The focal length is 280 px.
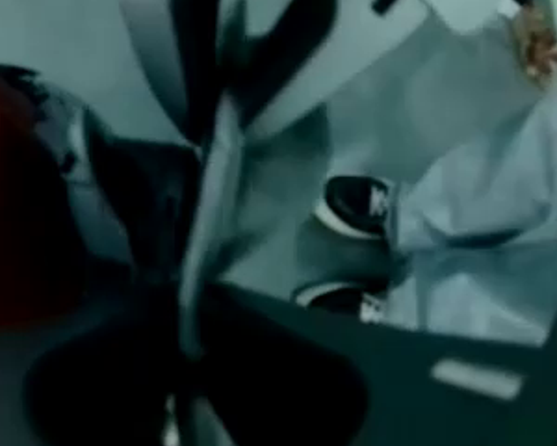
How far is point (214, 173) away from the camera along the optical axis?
0.298 ft

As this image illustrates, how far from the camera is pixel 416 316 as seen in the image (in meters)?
0.443

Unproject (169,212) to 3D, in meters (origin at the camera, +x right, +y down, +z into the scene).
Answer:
(-0.041, -0.003, 0.103)

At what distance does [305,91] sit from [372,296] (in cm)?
46.7

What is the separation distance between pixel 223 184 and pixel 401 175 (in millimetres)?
597

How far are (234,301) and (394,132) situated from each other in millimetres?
648

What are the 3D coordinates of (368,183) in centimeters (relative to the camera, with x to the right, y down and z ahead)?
(16.0, -6.6, 51.5)

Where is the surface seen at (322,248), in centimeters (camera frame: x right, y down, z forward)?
(7.9, 4.5, 53.9)

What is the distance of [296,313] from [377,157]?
58.9cm

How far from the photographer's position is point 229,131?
109 millimetres

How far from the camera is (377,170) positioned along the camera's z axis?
592 millimetres

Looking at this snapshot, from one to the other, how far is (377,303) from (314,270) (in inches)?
4.72

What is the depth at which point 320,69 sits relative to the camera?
0.101 metres

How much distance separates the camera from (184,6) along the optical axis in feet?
0.246

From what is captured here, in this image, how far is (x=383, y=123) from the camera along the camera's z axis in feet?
2.031

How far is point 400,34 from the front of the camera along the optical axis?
90mm

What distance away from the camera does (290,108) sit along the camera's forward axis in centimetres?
11.2

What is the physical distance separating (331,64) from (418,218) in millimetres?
429
